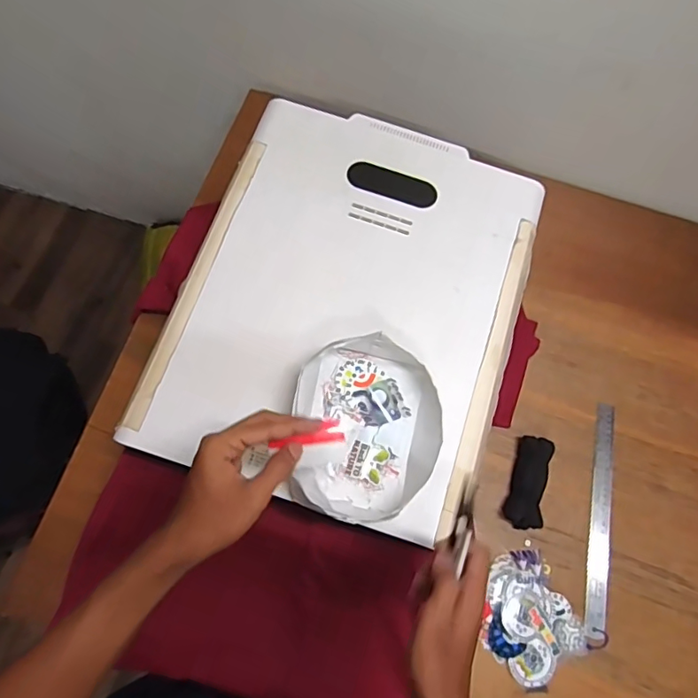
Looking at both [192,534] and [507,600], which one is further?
[507,600]

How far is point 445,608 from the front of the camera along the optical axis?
0.419 metres

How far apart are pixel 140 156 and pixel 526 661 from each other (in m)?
2.344

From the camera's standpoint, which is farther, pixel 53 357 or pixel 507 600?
pixel 53 357

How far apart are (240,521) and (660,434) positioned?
0.685 metres

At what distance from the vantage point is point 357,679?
65.2 cm

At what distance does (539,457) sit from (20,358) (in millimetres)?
980

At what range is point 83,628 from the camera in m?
0.369

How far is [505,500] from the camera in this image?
74.7 cm

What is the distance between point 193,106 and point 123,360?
5.981 feet

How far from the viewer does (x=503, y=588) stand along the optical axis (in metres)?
0.701

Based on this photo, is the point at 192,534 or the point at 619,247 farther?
the point at 619,247

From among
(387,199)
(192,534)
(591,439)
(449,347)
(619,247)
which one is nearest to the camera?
(192,534)

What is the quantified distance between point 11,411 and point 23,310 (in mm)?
686

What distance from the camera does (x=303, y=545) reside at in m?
0.708

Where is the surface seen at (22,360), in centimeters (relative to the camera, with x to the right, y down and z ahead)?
(-65.2, 2.4, 103.3)

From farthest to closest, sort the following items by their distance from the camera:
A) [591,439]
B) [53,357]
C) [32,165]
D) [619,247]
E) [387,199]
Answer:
1. [32,165]
2. [53,357]
3. [619,247]
4. [591,439]
5. [387,199]

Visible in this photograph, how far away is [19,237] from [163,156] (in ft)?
2.786

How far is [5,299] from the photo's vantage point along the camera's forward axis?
1.600 metres

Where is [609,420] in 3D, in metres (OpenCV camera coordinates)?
(0.401, 0.110, 0.795)

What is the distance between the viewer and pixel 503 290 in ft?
2.157

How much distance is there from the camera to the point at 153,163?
91.60 inches

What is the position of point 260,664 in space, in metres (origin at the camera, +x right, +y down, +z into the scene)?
(-0.115, 0.412, 0.674)
